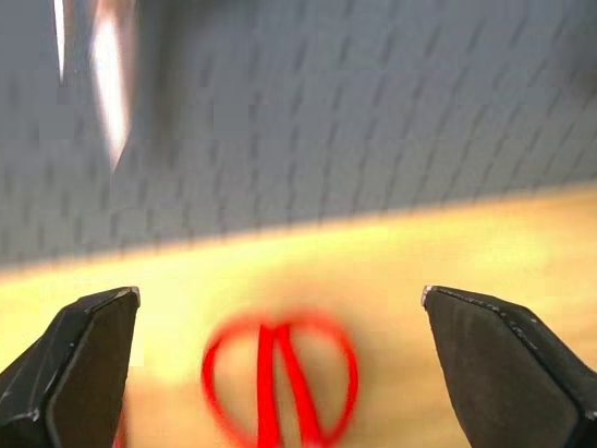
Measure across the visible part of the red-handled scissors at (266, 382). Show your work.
True size ≈ 8.8 cm
Opposite edges: (205, 356), (349, 419)
Size in pixels = √((349 - 205)² + (419 - 356)²) = 157 px
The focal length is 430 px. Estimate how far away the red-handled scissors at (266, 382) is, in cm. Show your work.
Depth = focal length × true size / size in pixels = 430 × 8.8 / 157 = 24.1 cm
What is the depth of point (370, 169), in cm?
29.1
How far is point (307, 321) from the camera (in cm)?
26.4
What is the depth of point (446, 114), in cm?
26.7
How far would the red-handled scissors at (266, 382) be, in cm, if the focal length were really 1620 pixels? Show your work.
Depth = focal length × true size / size in pixels = 1620 × 8.8 / 157 = 90.8 cm
